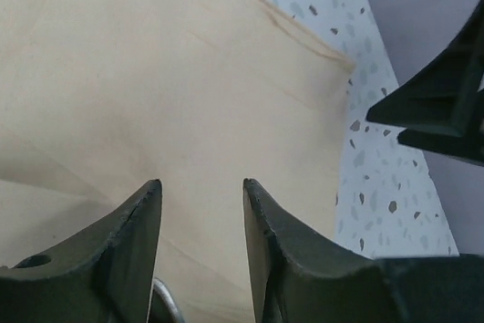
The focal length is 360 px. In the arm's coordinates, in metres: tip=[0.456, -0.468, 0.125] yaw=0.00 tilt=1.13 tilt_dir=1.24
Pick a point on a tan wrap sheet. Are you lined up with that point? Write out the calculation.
Tan wrap sheet: at (100, 62)
Spot straight below the gripper: (119, 186)
Offset right in the image ~ -0.018 m
Offset up in the image ~ 0.080 m
Image right, in the arm's axes = (cos(yaw), sin(yaw)) = (cos(0.00), sin(0.00)) = (1.000, 0.000)
Image up, in the arm's axes = (-sin(yaw), cos(yaw)) = (0.000, 1.000)
Move = offset right * image right + offset up * image up = -0.018 * (1.000, 0.000) + 0.080 * (0.000, 1.000) = (-0.018, 0.080) m
New position = tip + move = (0.456, -0.468) + (-0.018, 0.080) = (0.438, -0.388) m
Distance to move = sqrt((-0.018)**2 + 0.080**2) = 0.082 m
Lined up (within 0.02 m)? 0.082 >= 0.02, so no
